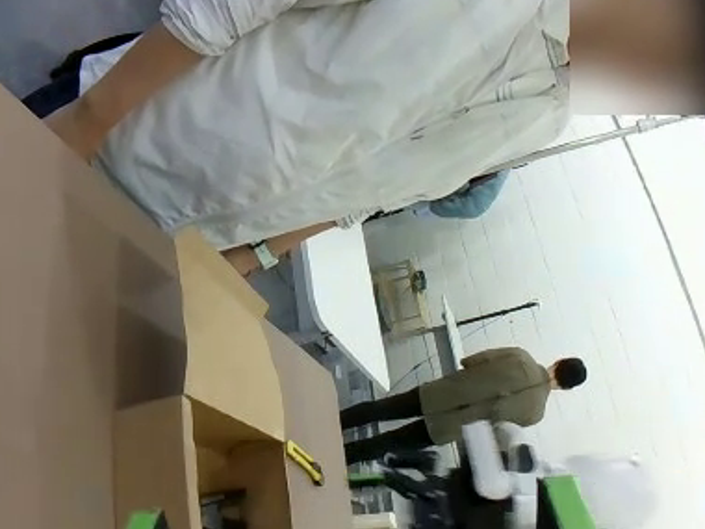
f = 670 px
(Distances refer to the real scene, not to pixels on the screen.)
Pixel (13,238) and pixel (576,236) sit about 4.51 m from each other.
As the crow flies, pixel (333,103) to pixel (672,208) is 4.37 m.
Pixel (13,238) is at a depth of 0.55 m.
In camera coordinates, pixel (589,353) has a depth of 4.29 m.
Measured from the camera, pixel (576,236) is 4.64 m away.
